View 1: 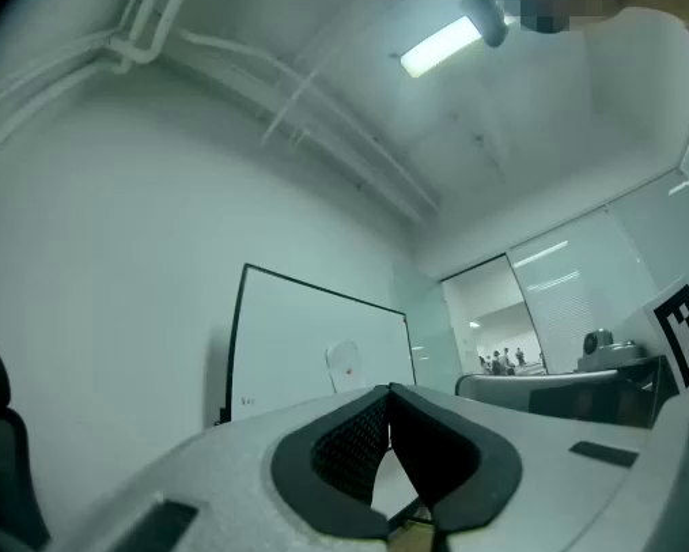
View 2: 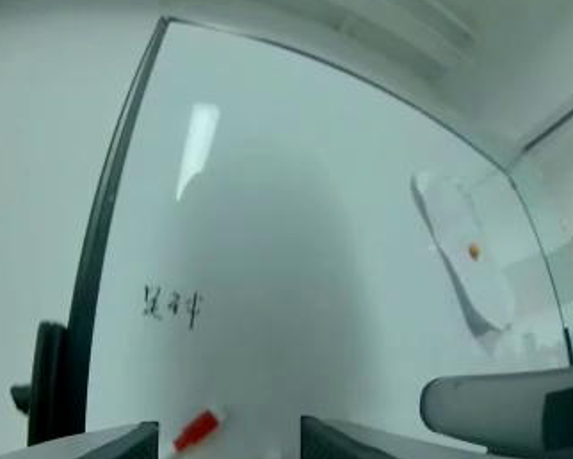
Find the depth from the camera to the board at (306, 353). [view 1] Around 0.92 m.
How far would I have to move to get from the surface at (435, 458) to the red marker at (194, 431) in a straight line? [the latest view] Around 0.16 m.
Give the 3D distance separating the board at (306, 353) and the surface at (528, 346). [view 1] Around 2.13 m.
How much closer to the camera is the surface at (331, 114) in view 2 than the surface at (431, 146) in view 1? 1.64 m.
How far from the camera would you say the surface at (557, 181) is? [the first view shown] Around 1.49 m.
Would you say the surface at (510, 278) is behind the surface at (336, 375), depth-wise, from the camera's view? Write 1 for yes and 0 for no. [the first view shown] 1
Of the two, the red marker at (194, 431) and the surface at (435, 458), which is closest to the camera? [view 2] The surface at (435, 458).
